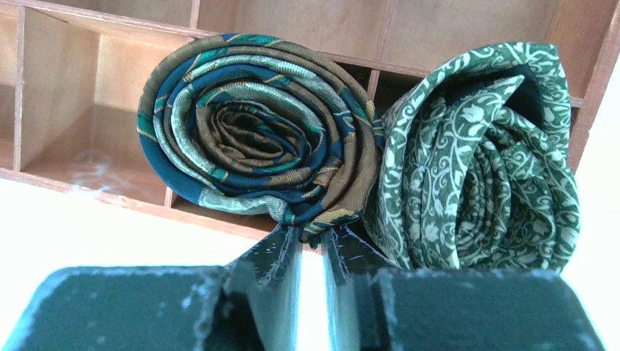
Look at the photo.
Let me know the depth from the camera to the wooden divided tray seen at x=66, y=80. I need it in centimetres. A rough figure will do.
17cm
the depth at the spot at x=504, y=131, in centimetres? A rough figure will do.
12cm
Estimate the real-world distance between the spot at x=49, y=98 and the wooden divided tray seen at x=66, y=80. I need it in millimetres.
14mm
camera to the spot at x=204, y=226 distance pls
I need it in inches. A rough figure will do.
6in
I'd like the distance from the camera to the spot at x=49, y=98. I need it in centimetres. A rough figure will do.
17cm
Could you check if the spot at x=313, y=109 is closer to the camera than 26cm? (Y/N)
Y
